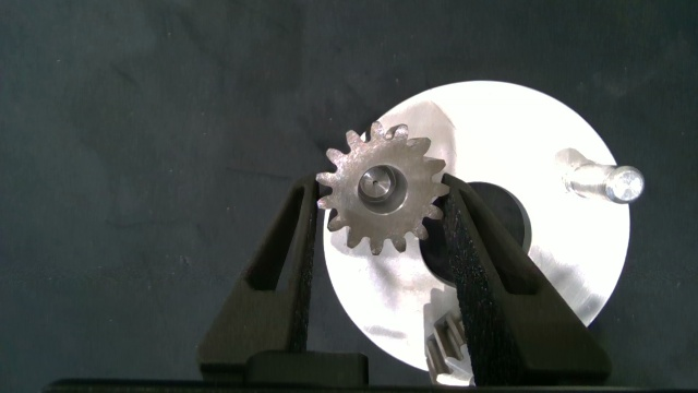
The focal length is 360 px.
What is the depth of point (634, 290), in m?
0.169
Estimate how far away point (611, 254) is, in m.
0.157
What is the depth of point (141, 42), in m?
0.159
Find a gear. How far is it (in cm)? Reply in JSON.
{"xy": [386, 190], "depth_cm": 12.2}
